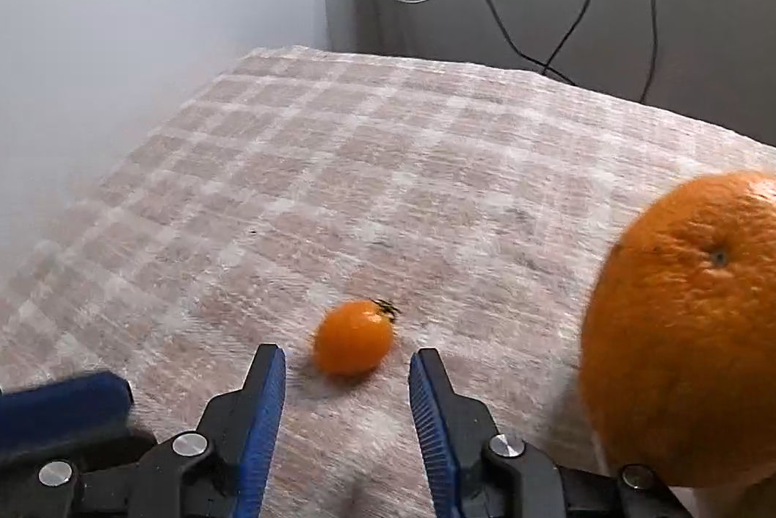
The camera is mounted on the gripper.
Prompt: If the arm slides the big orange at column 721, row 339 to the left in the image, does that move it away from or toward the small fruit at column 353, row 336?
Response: toward

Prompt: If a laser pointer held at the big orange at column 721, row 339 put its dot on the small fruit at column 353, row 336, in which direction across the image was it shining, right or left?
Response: left

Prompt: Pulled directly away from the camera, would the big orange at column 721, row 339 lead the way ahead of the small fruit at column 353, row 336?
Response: no

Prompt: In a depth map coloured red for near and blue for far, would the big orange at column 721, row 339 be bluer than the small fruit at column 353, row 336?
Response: no

